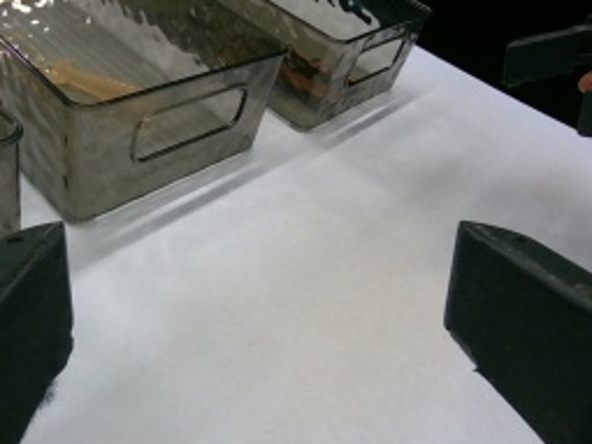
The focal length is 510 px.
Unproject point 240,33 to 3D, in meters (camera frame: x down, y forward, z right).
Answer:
(-0.123, 0.325, -0.037)

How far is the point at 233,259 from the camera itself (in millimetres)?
278

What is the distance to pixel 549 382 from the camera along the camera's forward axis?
3.07 inches

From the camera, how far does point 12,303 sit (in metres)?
0.07

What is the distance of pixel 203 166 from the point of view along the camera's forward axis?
0.32 meters

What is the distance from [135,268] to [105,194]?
0.04 m

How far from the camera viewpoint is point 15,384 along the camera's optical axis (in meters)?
0.07

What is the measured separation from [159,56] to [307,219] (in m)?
0.18

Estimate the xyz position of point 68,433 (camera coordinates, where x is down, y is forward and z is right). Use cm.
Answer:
(8.2, 18.5, -8.8)

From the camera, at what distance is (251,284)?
0.27 meters

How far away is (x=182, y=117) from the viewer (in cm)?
34.7

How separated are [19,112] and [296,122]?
0.21 m

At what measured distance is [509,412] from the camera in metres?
0.27

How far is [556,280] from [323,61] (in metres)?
0.30

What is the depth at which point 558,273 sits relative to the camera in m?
0.08

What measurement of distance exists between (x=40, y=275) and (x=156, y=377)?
0.15m

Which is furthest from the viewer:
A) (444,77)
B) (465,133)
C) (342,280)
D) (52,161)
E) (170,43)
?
(444,77)

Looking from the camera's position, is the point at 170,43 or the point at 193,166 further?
the point at 170,43

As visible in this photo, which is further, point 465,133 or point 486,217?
point 465,133

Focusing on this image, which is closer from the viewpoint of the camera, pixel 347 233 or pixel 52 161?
pixel 52 161

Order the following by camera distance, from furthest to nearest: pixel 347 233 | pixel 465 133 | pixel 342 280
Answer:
pixel 465 133 > pixel 347 233 > pixel 342 280

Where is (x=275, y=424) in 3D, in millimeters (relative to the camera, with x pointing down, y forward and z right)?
(87, 219, -10)

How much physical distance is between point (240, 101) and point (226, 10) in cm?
6.2
